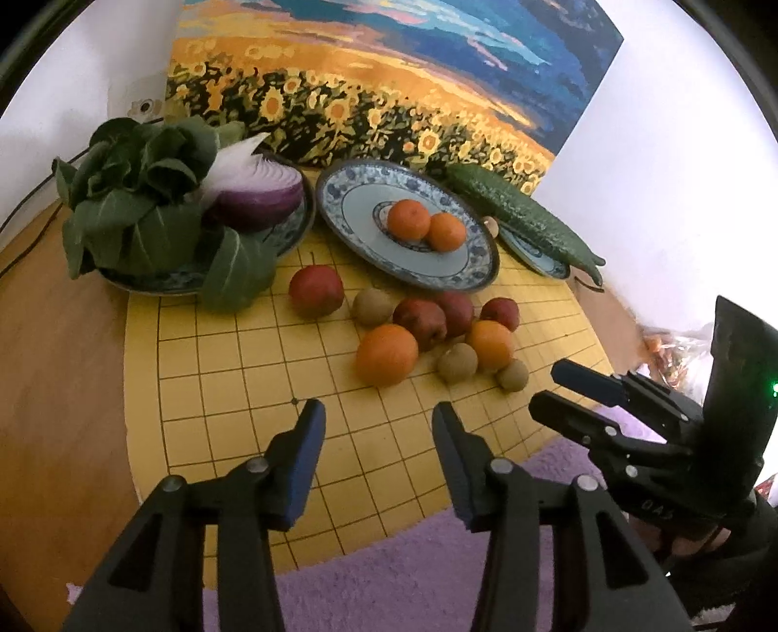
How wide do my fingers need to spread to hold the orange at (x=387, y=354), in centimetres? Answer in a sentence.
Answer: A grasp on the orange at (x=387, y=354) requires a jaw opening of about 3.0 cm.
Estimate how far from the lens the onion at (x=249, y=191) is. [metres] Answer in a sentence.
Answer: In camera coordinates, the onion at (x=249, y=191) has a depth of 0.135 m.
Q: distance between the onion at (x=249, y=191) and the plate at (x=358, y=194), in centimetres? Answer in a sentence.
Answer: The distance from the onion at (x=249, y=191) to the plate at (x=358, y=194) is 13.5 cm.
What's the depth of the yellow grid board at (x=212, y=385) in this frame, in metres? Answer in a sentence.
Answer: The yellow grid board at (x=212, y=385) has a depth from the camera of 0.132 m.
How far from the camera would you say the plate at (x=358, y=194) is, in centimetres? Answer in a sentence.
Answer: Looking through the camera, the plate at (x=358, y=194) is about 24.9 cm away.
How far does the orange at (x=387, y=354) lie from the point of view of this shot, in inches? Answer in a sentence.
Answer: From the viewpoint of this photo, the orange at (x=387, y=354) is 5.9 in away.
